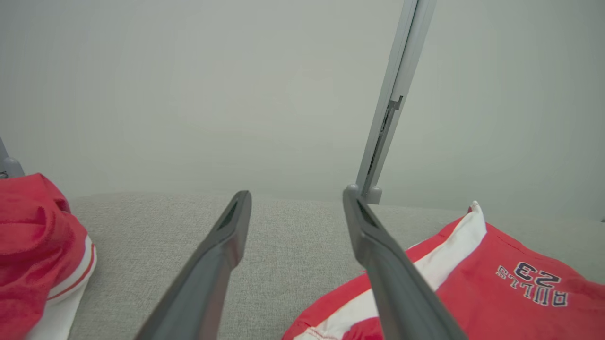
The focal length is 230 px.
(1) Please determine how far apart the plain pale wall located at 188,94 and the upright grey post located at 397,94 are.
Solution: 51.6cm.
(2) How much is the distance from the surface at 204,185 to the surface at 268,282?
Solution: 52.3cm.
(3) I need to know: is the plain pale wall located at 188,94 over 30cm from the camera?
Solution: Yes.
(4) So is the upright grey post located at 397,94 further from the camera than 140cm, would you say?
Solution: No.
(5) Would the surface at 297,174 be more than 48cm from the camera in this shot?
Solution: Yes.
(6) Could you work out the distance between the surface at 100,289 and the surface at 297,174?
Solution: 52.2cm.
